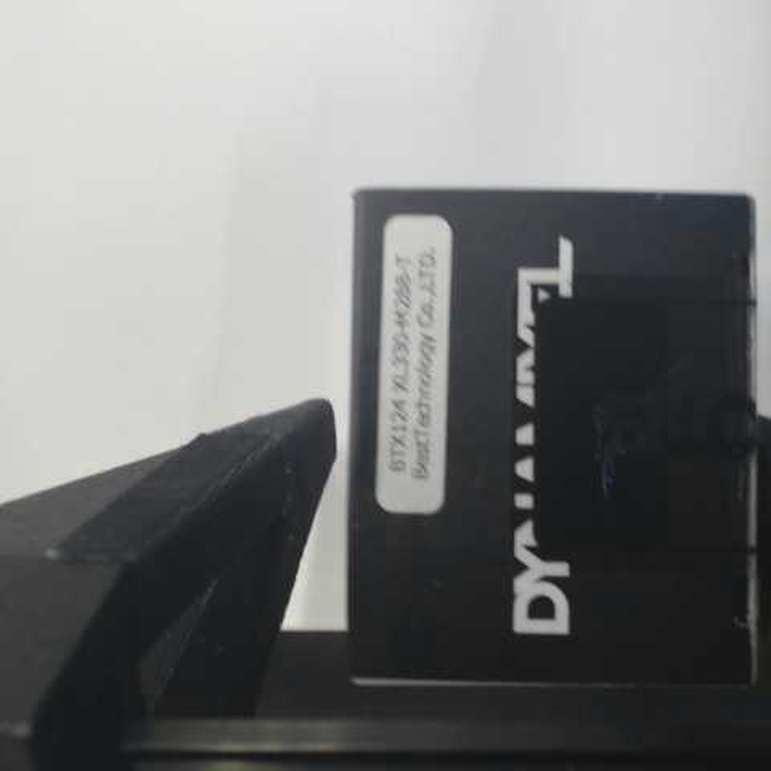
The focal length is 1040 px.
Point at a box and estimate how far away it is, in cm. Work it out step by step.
Position in the image: (554, 413)
Edge pixels: (551, 683), (556, 193)
Size in the image = √((556 - 551)² + (683 - 193)²) = 490 px
Physical size ≈ 5.7 cm
Distance from the camera = focal length × physical size / size in the image = 1040 × 5.7 / 490 = 12.1 cm
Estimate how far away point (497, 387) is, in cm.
12.2
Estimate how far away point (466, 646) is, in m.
0.121
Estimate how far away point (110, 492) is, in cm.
10.6
